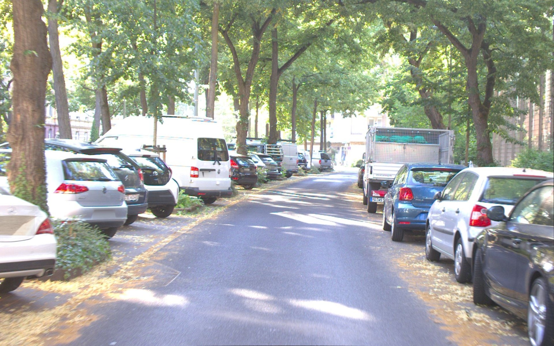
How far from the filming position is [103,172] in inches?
647

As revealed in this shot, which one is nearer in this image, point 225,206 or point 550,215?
point 550,215

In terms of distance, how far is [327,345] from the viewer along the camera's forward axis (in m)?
8.15

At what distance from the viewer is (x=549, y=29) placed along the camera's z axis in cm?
3127

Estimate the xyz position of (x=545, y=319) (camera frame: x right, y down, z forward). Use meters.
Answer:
(2.12, 1.17, 7.76)

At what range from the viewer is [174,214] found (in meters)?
22.4

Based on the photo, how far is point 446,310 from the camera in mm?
10182

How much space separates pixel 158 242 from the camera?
17.1 meters

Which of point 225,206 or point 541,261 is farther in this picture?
point 225,206

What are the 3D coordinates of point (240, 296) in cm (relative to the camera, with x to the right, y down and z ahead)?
(-39, 139, 1091)

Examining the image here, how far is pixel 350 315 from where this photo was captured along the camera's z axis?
9.66 m

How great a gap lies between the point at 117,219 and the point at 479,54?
2174 cm

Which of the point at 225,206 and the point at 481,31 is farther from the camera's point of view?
the point at 481,31

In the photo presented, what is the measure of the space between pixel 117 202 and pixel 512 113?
28515 millimetres

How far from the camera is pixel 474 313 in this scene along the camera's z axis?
32.9 feet

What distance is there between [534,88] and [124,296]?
82.9 feet

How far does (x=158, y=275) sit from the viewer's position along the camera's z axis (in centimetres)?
1288

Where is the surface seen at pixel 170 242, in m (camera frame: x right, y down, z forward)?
(-1.83, 1.27, 17.30)

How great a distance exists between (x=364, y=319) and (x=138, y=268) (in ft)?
16.4

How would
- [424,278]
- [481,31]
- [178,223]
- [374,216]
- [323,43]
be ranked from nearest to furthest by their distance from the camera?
[424,278]
[178,223]
[374,216]
[481,31]
[323,43]

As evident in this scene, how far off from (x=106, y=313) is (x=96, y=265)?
302cm

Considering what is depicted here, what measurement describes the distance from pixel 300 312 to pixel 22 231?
9.31 feet

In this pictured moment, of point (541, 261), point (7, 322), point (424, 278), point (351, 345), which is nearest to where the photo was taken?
point (541, 261)
